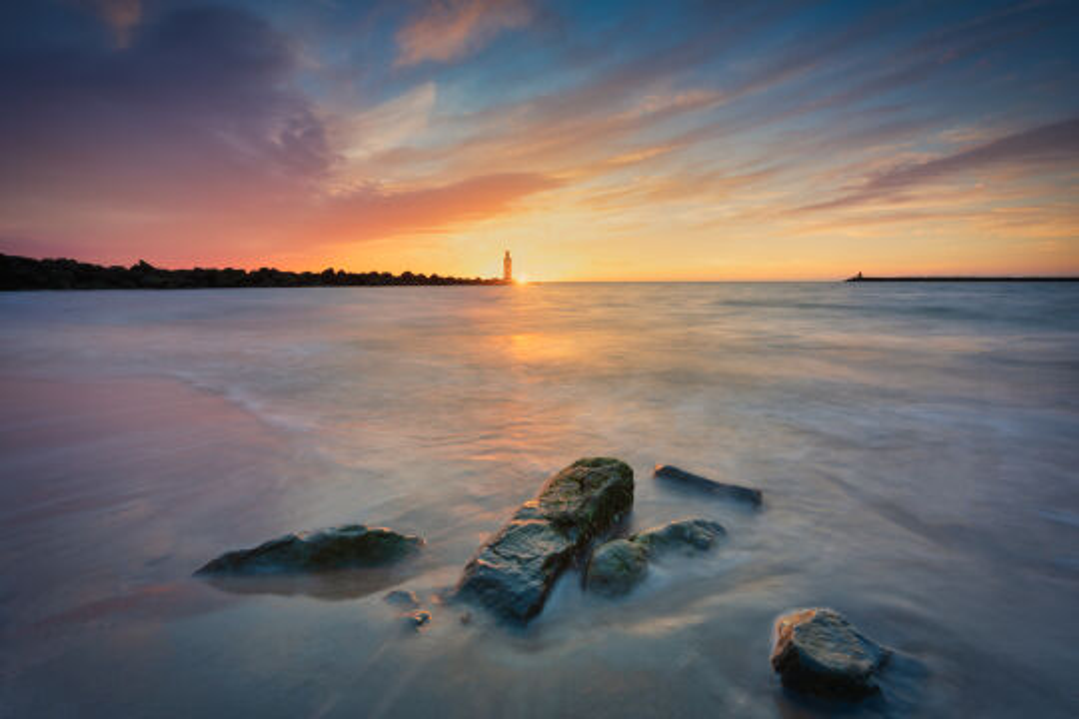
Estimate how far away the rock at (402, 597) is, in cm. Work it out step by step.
Endpoints: (383, 596), (420, 602)
Physical span: about 16.5 cm
Apparent span = sqrt((420 - 383)^2 + (602 - 596)^2) = 37 px
Focal length: about 460 px
Depth = focal length * physical span / apparent span = 460 * 16.5 / 37 = 205.1 cm
